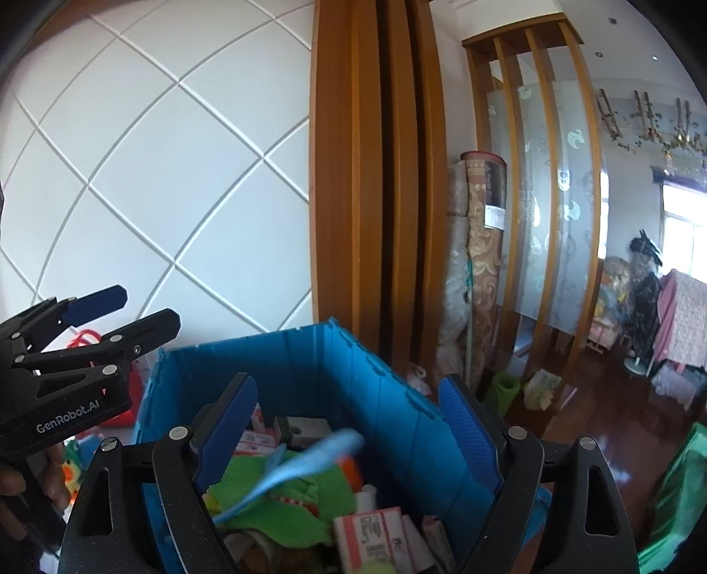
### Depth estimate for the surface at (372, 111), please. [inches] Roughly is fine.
26

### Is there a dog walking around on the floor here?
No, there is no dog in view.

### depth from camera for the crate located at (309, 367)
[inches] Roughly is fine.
25

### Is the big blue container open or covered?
It is open at the top, so the things inside can be seen.

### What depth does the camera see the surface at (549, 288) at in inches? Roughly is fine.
37

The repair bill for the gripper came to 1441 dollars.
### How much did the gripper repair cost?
1441 dollars

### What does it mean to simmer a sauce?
Cook it gently just below boiling

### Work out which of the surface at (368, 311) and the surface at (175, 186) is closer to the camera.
surface at (175, 186)

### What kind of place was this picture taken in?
It was taken indoors, in what looks like a home with wooden slats and a dark shiny floor.

